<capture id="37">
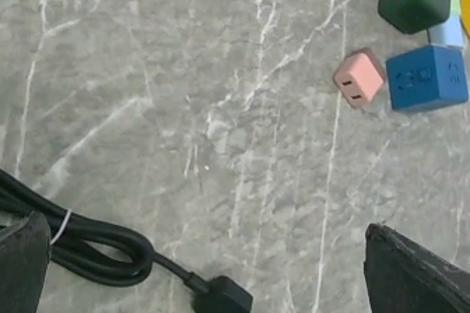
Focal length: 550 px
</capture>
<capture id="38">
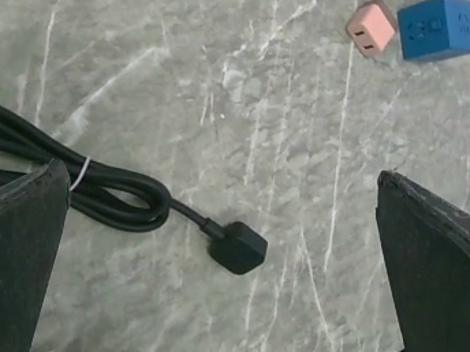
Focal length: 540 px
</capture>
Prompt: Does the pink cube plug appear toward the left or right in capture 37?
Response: right

